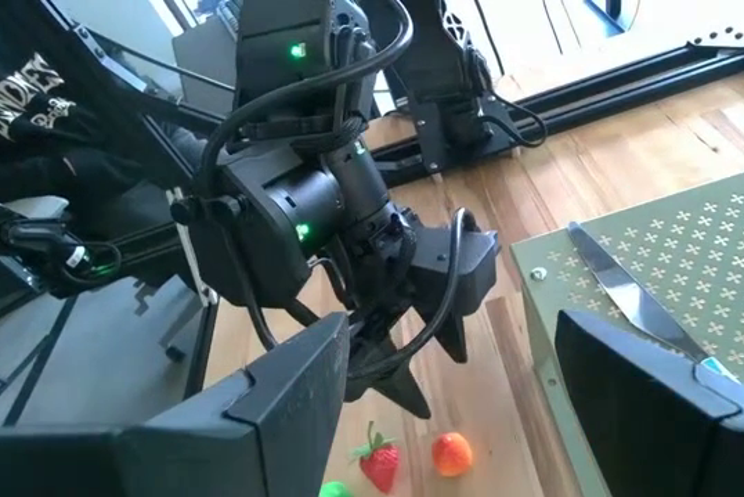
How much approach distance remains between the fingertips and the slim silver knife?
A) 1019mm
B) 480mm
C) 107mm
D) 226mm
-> C
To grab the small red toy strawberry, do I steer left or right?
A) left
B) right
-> A
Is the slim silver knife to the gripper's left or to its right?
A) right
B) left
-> A
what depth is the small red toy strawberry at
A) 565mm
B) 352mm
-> B
